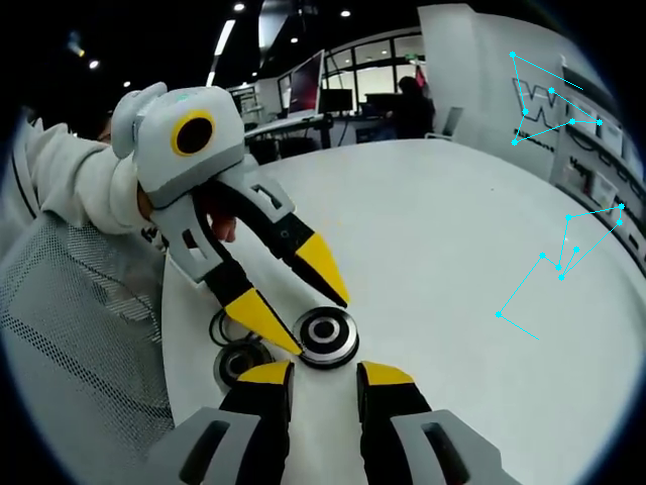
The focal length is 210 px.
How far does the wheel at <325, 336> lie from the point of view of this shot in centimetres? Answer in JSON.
{"value_cm": 13.0}
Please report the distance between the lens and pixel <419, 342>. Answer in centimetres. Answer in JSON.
{"value_cm": 13.7}
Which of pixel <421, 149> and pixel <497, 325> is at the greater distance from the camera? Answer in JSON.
{"value": "pixel <421, 149>"}
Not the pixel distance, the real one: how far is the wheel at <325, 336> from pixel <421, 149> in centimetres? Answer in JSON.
{"value_cm": 73.7}
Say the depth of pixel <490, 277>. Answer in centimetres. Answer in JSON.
{"value_cm": 17.4}
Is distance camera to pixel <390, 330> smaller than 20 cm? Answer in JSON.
{"value": true}
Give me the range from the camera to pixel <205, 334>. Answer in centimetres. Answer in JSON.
{"value_cm": 15.2}
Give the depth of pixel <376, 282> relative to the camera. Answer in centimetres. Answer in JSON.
{"value_cm": 18.6}
